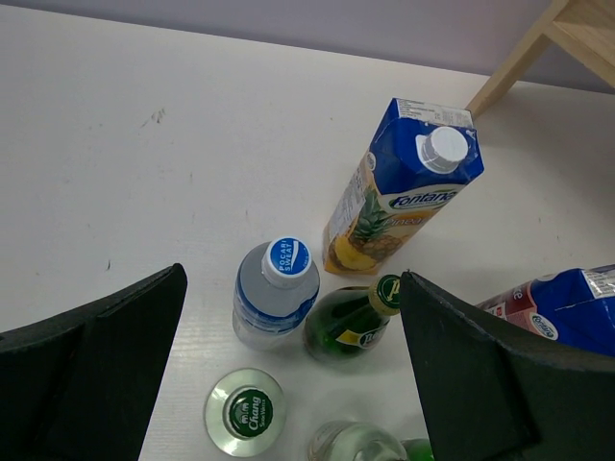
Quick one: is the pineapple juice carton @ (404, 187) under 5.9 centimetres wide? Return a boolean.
False

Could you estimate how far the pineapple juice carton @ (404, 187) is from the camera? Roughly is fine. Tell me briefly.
About 28 centimetres.

